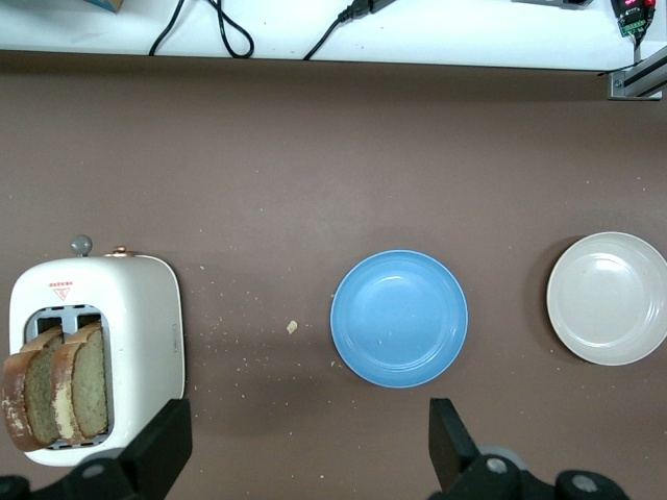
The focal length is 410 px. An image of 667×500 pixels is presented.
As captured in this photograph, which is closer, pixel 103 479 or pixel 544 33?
pixel 103 479

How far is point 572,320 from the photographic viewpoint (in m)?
0.60

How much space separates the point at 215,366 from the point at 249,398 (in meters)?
0.07

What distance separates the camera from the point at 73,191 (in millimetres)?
585

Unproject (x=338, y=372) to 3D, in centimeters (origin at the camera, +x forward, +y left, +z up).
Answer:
(59.7, -0.2, -17.4)

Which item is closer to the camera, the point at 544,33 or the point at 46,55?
the point at 46,55

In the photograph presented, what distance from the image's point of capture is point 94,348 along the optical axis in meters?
0.41

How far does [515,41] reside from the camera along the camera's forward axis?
2.055ft

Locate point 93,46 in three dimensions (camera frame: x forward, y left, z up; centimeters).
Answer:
(59.0, 36.0, 30.7)

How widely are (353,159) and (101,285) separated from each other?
0.37 m

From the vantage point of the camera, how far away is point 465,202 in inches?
23.99

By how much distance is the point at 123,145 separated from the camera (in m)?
0.59

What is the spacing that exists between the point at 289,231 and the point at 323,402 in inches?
10.13

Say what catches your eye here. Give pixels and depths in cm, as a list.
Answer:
- blue plate (398, 317): 59.5 cm
- white toaster (136, 313): 44.6 cm
- round beige plate (608, 298): 60.9 cm

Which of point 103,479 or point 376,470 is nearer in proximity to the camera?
point 103,479

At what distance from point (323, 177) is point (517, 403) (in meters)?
0.45

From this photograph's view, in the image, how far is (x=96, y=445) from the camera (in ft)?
1.40

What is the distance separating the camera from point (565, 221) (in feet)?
2.02
